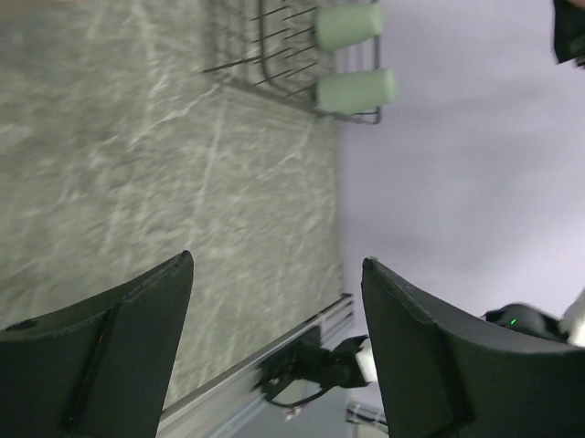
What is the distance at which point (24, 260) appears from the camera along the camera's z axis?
29.5 centimetres

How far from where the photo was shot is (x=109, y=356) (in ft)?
0.272

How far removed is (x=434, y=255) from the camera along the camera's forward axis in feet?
2.610

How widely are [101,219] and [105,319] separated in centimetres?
30.6

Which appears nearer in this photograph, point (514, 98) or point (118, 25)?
point (118, 25)

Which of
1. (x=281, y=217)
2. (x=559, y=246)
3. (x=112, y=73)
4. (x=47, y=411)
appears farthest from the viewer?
(x=559, y=246)

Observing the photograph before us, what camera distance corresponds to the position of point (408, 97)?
2.628ft

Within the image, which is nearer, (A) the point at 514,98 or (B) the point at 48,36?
(B) the point at 48,36

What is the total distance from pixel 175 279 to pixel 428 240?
0.758 metres

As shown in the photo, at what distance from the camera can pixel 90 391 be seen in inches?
2.98

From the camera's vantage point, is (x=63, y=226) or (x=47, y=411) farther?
(x=63, y=226)

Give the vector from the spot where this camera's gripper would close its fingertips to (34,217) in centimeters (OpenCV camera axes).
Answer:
(-21.2, -2.1, 15.0)

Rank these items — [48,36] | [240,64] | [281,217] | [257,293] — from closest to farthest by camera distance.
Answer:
[48,36] → [240,64] → [257,293] → [281,217]

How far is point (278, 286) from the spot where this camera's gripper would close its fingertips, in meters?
0.484

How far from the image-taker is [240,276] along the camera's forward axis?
1.760 feet

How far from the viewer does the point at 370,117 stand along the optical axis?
2.756ft

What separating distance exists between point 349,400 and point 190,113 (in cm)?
80.3

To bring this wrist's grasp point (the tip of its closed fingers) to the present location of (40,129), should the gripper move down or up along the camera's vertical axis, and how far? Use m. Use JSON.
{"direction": "up", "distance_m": 0.097}

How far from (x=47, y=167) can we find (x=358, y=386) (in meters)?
0.516

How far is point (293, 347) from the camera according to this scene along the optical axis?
653mm

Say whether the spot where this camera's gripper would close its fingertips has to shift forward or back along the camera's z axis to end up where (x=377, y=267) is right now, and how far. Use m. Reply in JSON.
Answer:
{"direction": "back", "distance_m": 0.019}

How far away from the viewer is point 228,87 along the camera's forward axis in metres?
0.505

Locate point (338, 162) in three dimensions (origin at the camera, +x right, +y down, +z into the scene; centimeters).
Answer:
(11.0, -13.6, 83.2)

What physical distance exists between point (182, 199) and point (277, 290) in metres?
0.259

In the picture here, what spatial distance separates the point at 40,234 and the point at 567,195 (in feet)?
2.696

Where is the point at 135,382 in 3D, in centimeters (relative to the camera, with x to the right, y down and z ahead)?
(-4.2, 4.4, 9.7)

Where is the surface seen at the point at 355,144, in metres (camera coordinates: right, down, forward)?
(0.155, -0.187, 0.871)
